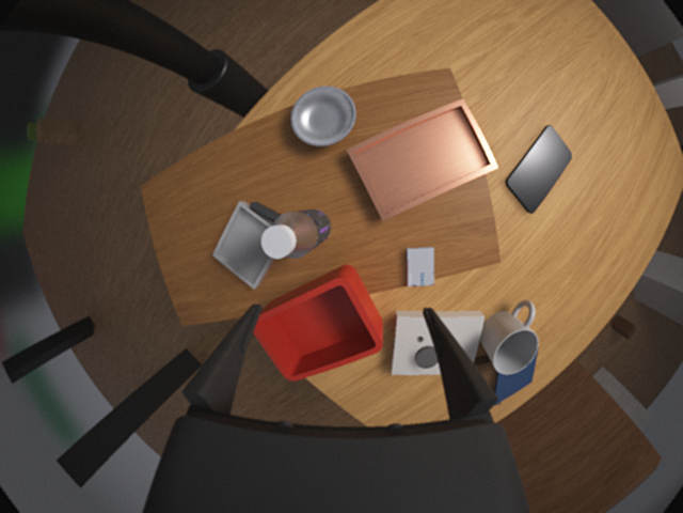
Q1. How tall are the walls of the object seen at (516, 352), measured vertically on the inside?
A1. 7 cm.

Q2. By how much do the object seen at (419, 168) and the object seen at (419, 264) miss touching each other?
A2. 5 cm.

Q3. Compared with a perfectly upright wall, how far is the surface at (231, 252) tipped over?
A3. 89°.

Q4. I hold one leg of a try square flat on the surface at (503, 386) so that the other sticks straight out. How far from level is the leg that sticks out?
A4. 73°.

